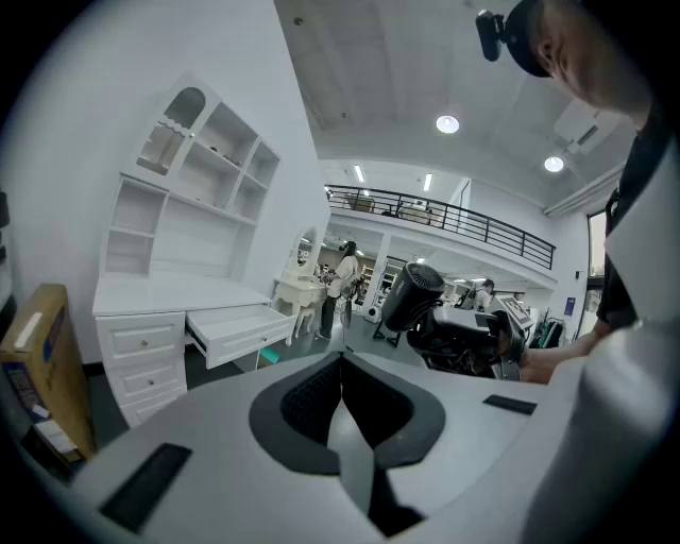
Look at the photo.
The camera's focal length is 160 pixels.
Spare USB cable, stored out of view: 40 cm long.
### which one is more distant point 227,139 or point 372,292
point 372,292

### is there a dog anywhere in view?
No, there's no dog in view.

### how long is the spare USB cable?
40 cm

### Ranking point 240,257 and point 447,235 by distance from the camera, which comes out farther?
point 447,235

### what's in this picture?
A fisheye view past a gripper of a bright indoor space with a white desk and hutch, a person close by on the right, and more people in the background below a railed upper level.

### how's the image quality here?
Slightly soft, with dark fisheye corners.

### Along the viewing direction, how far away is the point at 411,295?
22 centimetres

